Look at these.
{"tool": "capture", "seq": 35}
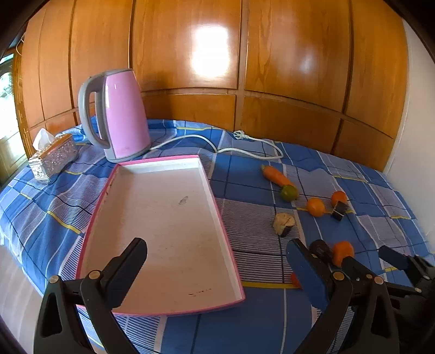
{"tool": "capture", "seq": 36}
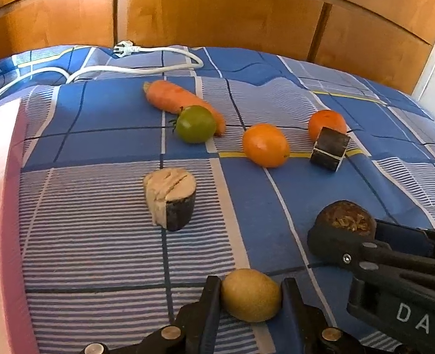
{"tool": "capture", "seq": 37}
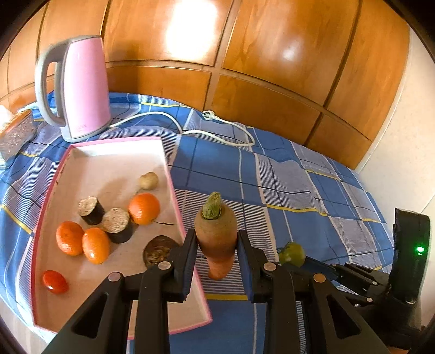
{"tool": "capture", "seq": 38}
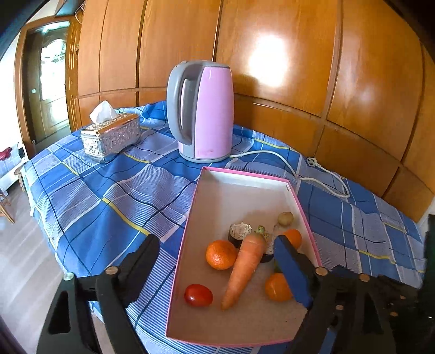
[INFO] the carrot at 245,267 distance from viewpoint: 17 cm.
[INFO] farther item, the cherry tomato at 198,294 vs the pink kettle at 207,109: The pink kettle.
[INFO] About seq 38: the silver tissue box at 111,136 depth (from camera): 37 cm.
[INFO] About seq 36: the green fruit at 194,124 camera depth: 20 cm.
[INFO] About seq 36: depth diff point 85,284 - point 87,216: -3 cm.
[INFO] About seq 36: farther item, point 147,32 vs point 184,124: Point 147,32.
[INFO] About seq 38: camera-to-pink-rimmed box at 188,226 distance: 22 cm.
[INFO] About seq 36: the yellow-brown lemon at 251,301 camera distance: 10 cm.
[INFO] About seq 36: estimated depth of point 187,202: 14 cm.
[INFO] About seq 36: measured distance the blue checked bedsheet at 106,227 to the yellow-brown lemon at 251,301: 10 cm.
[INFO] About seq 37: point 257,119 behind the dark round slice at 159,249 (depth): 34 cm.
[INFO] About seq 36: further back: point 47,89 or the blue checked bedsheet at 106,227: Point 47,89.
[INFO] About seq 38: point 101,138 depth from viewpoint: 34 cm.
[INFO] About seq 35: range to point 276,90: 44 cm.
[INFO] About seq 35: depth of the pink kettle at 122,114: 33 cm.
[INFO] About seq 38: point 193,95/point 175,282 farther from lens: Point 193,95.
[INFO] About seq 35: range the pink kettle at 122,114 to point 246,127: 39 cm.
